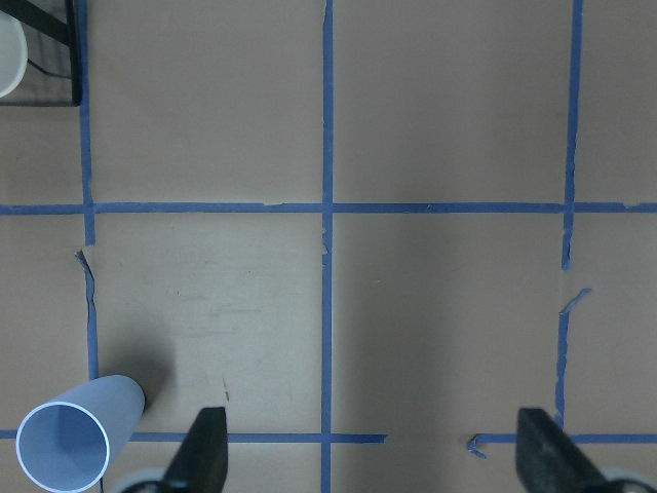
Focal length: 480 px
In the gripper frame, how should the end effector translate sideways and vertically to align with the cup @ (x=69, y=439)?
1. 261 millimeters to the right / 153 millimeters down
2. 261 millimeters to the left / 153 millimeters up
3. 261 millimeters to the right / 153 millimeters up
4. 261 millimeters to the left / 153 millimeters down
4
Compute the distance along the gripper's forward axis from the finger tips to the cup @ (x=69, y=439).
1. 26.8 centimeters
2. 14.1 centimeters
1
